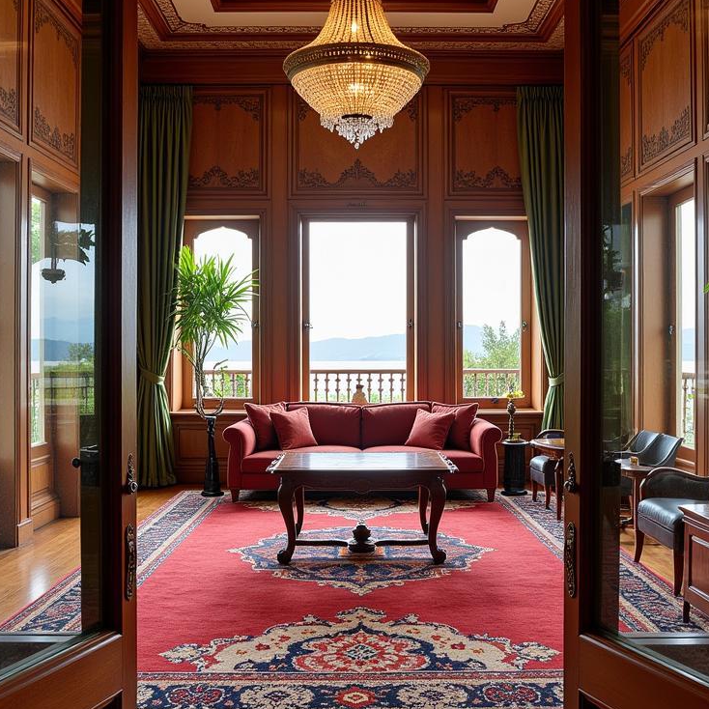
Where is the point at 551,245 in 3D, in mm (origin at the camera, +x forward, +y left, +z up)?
(7236, -1795, 993)

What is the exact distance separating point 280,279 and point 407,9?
255 cm

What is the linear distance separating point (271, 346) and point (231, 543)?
2.58m

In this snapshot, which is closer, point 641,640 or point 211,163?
point 641,640

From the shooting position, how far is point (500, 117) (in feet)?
24.1

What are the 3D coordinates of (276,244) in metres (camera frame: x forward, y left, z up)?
(7.27, 0.71, 1.01)

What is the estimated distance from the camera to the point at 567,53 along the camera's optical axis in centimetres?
179

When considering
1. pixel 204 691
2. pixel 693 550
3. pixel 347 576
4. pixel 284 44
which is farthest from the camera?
pixel 284 44

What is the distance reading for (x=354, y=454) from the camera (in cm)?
532

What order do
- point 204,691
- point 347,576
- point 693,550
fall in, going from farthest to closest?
1. point 347,576
2. point 204,691
3. point 693,550

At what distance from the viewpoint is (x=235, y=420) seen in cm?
730

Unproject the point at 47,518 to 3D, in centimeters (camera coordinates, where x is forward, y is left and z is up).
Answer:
(158, 61, -32)

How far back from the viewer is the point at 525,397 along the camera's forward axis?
7.60 metres

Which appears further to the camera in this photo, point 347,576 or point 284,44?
point 284,44

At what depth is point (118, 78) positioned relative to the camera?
5.74 ft

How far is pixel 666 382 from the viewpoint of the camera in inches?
65.6

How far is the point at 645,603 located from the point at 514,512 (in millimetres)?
4449

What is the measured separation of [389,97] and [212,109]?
267cm

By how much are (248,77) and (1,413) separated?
632 centimetres

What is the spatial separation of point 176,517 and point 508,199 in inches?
160

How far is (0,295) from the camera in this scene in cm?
151

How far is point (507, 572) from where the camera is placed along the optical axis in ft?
14.4
